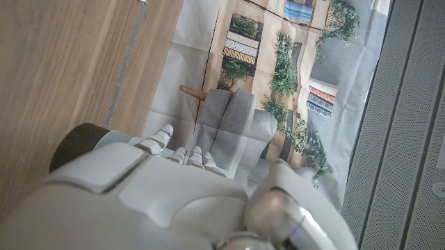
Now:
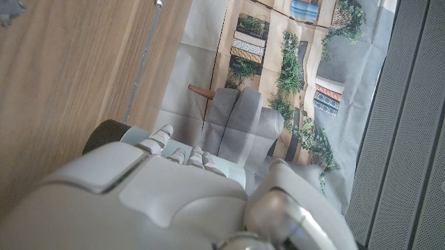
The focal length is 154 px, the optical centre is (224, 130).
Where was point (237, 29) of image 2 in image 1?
[230, 29]
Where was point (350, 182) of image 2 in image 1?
[343, 185]
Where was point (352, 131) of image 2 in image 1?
[346, 133]
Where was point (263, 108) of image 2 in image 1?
[256, 110]
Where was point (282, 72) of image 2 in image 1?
[275, 74]
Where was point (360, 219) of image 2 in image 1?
[352, 221]
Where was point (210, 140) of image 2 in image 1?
[202, 142]
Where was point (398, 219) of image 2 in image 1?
[390, 221]
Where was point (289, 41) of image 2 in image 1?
[283, 42]
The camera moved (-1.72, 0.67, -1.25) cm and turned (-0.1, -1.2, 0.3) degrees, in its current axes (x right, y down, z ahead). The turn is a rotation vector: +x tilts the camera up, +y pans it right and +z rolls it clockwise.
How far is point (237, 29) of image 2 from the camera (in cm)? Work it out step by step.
In image 1: (230, 29)
Lens distortion: small, but non-square pixels can throw off triangulation
Depth by eye ≈ 60.0 cm
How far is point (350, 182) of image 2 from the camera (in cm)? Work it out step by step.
In image 1: (343, 185)
Lens distortion: small
Without the rotation = (343, 185) rotated by (0.1, 1.2, -0.3) degrees = (348, 185)
Disparity in y = 185 − 182 = 3 px, too small to triangulate
Depth by eye ≈ 68.6 cm
